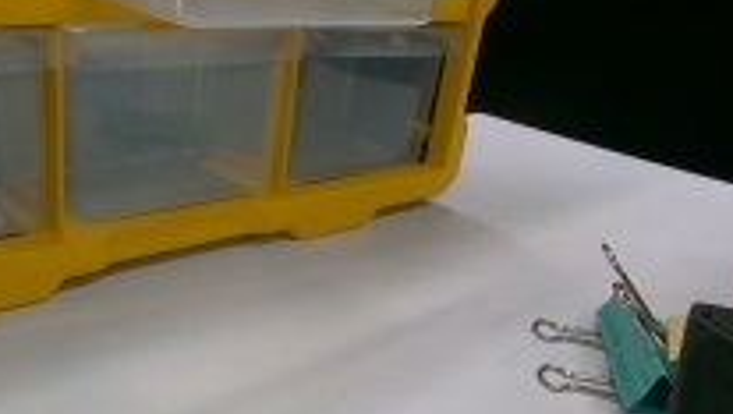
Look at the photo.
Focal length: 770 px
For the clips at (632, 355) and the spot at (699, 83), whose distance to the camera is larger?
The spot at (699, 83) is deeper.
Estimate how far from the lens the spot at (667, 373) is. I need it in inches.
The depth is 11.5 inches.
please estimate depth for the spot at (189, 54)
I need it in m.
Roughly 0.324 metres.
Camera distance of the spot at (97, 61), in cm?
Somewhere near 29.2 centimetres.
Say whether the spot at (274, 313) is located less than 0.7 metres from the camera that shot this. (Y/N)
Y
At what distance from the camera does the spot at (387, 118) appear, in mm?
Around 441 millimetres.
